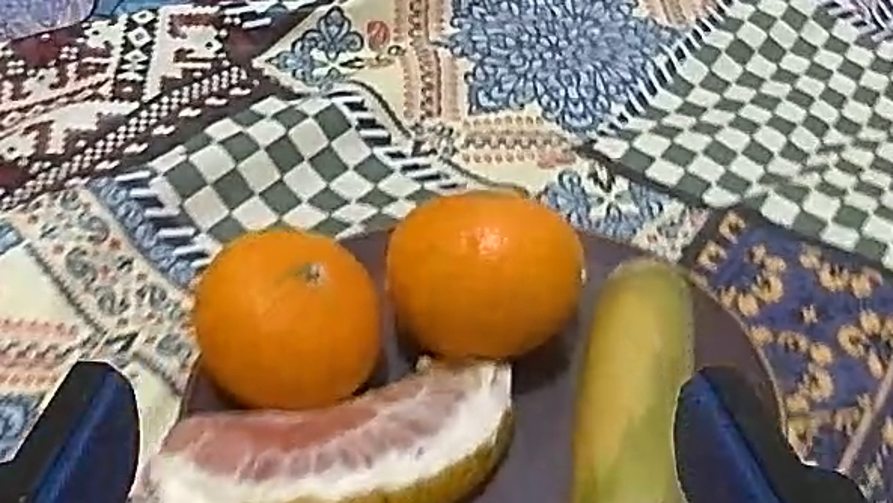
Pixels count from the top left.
Counting pixel rows from the top of the image, which of the oranges or the pomelo wedge has the lower row index?
1: the pomelo wedge
2: the oranges
2

If my eyes are on the pomelo wedge and I'm where the camera is, should I glance left or right to spot the oranges?
1: right
2: left
1

Ranking the objects by how close they appear to the image's bottom edge, closest first, does the pomelo wedge rank above the oranges?
1: no
2: yes
2

If a robot correctly reported which side of the oranges the pomelo wedge is on, what did it report, left or right?
1: right
2: left
2

Suppose the image is cut down the middle and the two halves trade places. Would the part of the printed patchwork cloth located at (850, 118) then sit in the right-hand half?
1: no
2: yes
1

